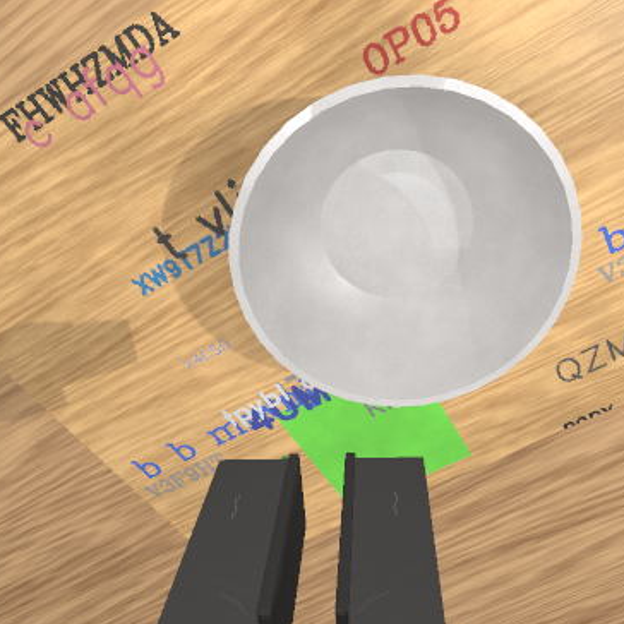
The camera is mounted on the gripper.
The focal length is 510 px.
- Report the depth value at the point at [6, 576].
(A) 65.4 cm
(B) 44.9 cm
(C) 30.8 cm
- (C) 30.8 cm
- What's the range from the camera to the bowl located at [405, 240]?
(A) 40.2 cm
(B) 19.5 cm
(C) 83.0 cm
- (B) 19.5 cm
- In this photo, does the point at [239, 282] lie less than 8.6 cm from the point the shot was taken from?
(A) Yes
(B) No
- (B) No
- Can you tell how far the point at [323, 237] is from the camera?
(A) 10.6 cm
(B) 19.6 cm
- (B) 19.6 cm
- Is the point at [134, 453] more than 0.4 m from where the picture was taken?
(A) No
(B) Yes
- (A) No
